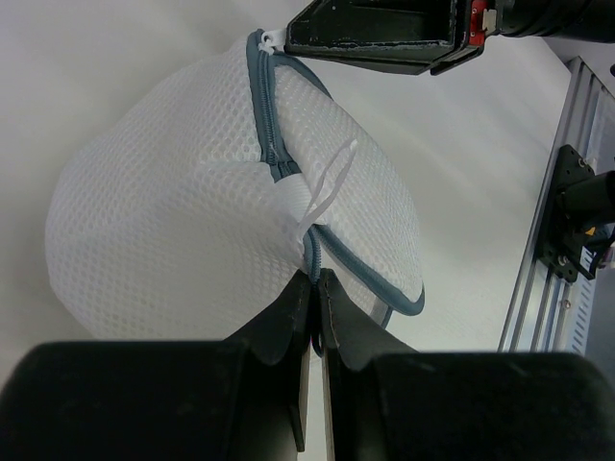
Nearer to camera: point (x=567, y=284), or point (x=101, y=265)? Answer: Point (x=101, y=265).
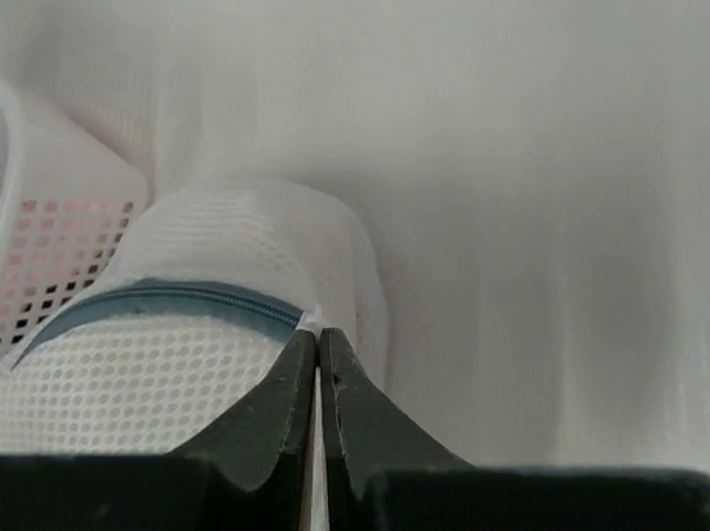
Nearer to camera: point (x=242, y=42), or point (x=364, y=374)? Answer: Point (x=364, y=374).
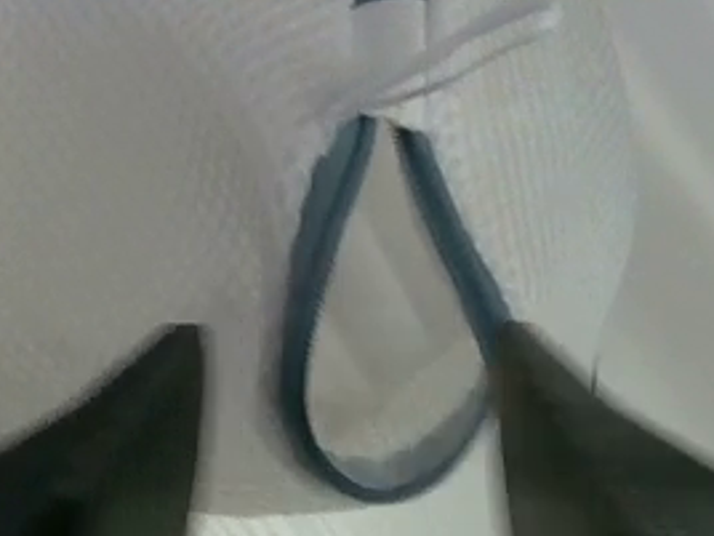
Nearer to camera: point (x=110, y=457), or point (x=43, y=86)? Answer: Point (x=110, y=457).
